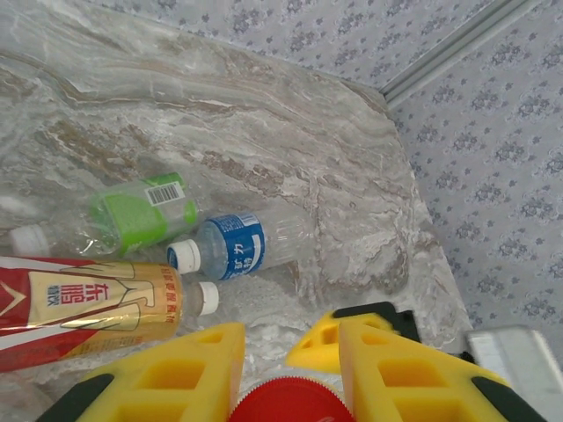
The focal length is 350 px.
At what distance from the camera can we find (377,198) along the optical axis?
0.613 metres

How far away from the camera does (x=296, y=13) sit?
1.743ft

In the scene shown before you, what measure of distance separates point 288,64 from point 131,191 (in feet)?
1.357

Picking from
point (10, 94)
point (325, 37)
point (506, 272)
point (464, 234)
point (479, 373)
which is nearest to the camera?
point (479, 373)

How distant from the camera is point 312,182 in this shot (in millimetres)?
525

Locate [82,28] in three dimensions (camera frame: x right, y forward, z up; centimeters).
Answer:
(-23.1, 38.7, 20.7)

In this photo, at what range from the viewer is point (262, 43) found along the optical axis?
0.572 meters

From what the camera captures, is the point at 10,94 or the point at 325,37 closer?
the point at 10,94

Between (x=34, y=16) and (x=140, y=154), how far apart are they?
178 mm

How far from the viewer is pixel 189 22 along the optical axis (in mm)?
493

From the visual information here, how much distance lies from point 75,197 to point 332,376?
34.4cm

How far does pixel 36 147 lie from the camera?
0.314 metres

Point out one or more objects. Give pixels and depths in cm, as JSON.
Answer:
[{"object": "red cap", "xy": [290, 407], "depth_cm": 6.6}]

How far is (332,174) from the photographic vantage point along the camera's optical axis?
1.839 feet

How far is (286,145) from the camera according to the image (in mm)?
519

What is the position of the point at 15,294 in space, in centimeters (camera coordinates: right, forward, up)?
(-16.9, 21.4, -5.2)

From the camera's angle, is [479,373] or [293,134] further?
[293,134]

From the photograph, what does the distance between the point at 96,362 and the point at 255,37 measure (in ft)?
1.646
